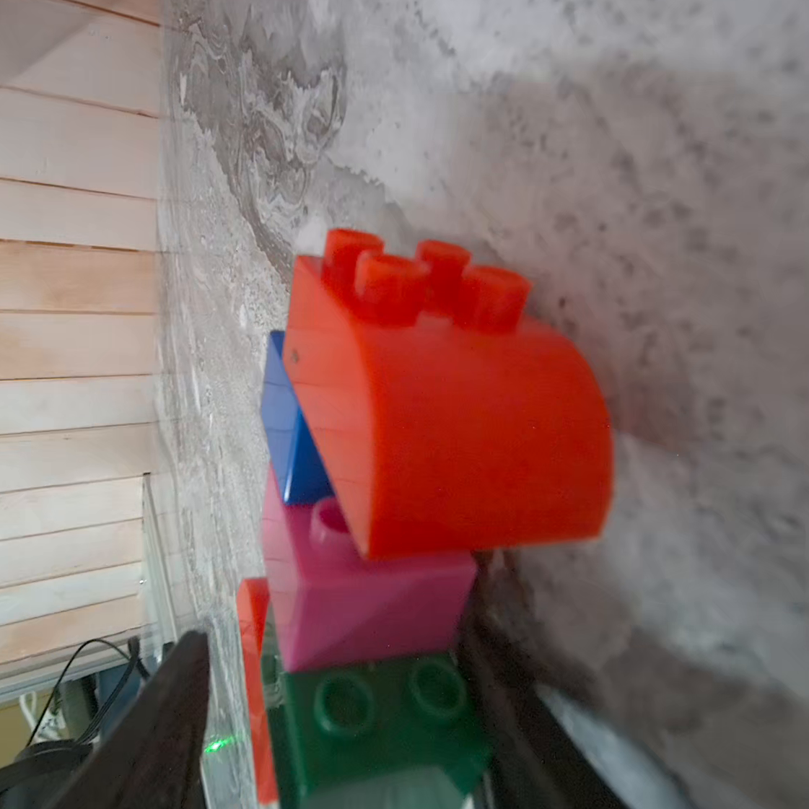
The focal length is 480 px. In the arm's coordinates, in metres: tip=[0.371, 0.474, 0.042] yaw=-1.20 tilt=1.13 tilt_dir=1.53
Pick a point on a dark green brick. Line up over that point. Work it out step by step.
Dark green brick: at (377, 728)
Spot straight below the gripper: (436, 627)
Error right in the picture ≈ 0.022 m (measured parallel to the ground, though from here the point appears left of the landing spot)
Error up in the picture ≈ 0.003 m
Picture right, in the arm's axes = (cos(yaw), sin(yaw)) = (cos(-1.20), sin(-1.20)) = (0.362, -0.932)
Picture up, in the arm's axes = (-sin(yaw), cos(yaw)) = (0.932, 0.362)
Move = error right * picture right + error up * picture up = 0.022 * (0.362, -0.932) + 0.003 * (0.932, 0.362) = (0.011, -0.019) m
New position = tip + move = (0.371, 0.474) + (0.011, -0.019) = (0.382, 0.455) m
Distance to move = sqrt(0.011^2 + (-0.019)^2) = 0.022 m
Lined up before the move (within 0.02 m)? 0.022 >= 0.02, so no
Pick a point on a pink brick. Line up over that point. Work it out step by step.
Pink brick: at (371, 613)
Spot straight below the gripper: (436, 627)
Error right in the picture ≈ 0.019 m (measured parallel to the ground, though from here the point appears left of the landing spot)
Error up in the picture ≈ 0.018 m
Picture right, in the arm's axes = (cos(yaw), sin(yaw)) = (cos(-1.20), sin(-1.20)) = (0.362, -0.932)
Picture up, in the arm's axes = (-sin(yaw), cos(yaw)) = (0.932, 0.362)
Move = error right * picture right + error up * picture up = 0.019 * (0.362, -0.932) + 0.018 * (0.932, 0.362) = (0.024, -0.011) m
New position = tip + move = (0.371, 0.474) + (0.024, -0.011) = (0.395, 0.463) m
Distance to move = sqrt(0.024^2 + (-0.011)^2) = 0.026 m
Lined up before the move (within 0.02 m)? 0.026 >= 0.02, so no
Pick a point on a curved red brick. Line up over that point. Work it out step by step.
Curved red brick: at (454, 436)
Spot straight below the gripper: (436, 627)
Error right in the picture ≈ 0.034 m
Error up in the picture ≈ 0.047 m
Picture right, in the arm's axes = (cos(yaw), sin(yaw)) = (cos(-1.20), sin(-1.20)) = (0.362, -0.932)
Picture up, in the arm's axes = (-sin(yaw), cos(yaw)) = (0.932, 0.362)
Move = error right * picture right + error up * picture up = 0.034 * (0.362, -0.932) + 0.047 * (0.932, 0.362) = (0.056, -0.015) m
New position = tip + move = (0.371, 0.474) + (0.056, -0.015) = (0.427, 0.459) m
Distance to move = sqrt(0.056^2 + (-0.015)^2) = 0.058 m
Lined up before the move (within 0.02 m)? 0.058 >= 0.02, so no
